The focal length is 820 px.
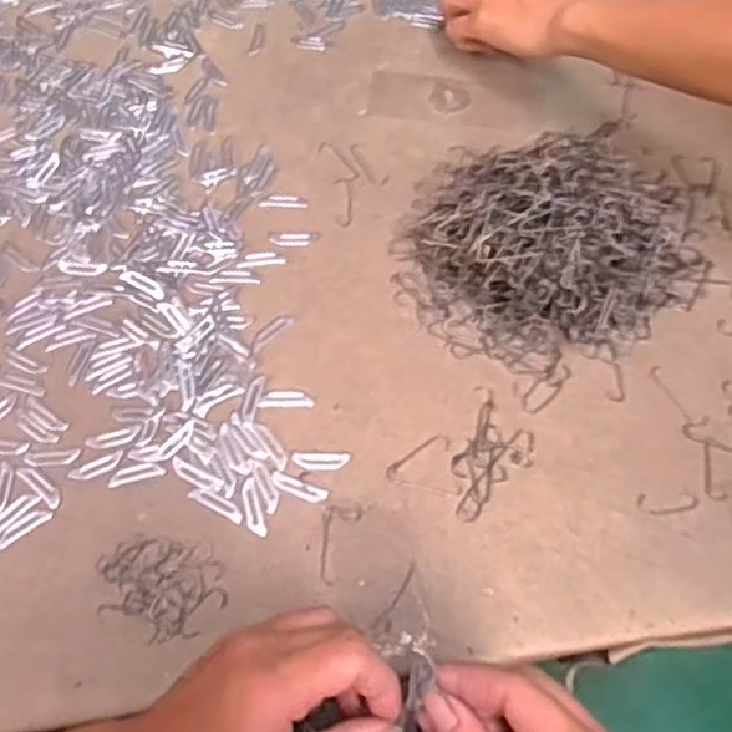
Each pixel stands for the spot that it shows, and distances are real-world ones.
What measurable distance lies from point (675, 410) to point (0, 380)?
16.80 inches

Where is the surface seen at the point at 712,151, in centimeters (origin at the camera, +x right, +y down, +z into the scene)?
(24.4, -16.1, 64.9)

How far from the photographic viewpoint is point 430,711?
354 millimetres

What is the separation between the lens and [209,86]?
2.053 ft

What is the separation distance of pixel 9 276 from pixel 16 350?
0.194 feet

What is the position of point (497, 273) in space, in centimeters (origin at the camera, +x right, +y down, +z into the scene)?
(7.8, -6.1, 54.6)

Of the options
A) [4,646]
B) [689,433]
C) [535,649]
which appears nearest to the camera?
[4,646]

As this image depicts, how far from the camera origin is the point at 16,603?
0.456m

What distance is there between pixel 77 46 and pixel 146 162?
5.64 inches

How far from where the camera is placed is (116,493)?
487 millimetres

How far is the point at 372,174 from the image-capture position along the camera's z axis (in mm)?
610

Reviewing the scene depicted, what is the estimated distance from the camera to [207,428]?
51.1 cm

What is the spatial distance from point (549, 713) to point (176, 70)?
52.0 cm

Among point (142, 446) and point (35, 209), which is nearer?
point (142, 446)

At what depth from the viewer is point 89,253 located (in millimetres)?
552

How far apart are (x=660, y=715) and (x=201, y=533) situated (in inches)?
37.89

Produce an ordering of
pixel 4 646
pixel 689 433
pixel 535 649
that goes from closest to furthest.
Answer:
pixel 4 646, pixel 535 649, pixel 689 433

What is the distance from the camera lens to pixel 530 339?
564mm

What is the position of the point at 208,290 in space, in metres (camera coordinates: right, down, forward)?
(-0.110, -0.052, 0.550)

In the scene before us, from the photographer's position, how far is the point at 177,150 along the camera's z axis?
59.6 centimetres

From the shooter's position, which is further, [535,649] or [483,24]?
[483,24]

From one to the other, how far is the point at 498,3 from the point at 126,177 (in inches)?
11.73

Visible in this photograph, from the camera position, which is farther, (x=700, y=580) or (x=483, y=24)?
(x=483, y=24)
